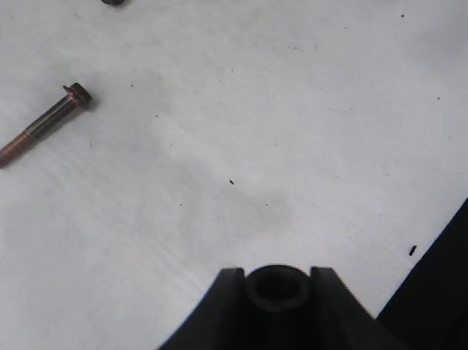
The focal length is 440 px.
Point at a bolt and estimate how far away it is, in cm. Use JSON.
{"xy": [78, 97], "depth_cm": 29.2}
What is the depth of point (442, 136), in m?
0.34
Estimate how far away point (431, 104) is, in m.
0.35
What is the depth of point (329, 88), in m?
0.34
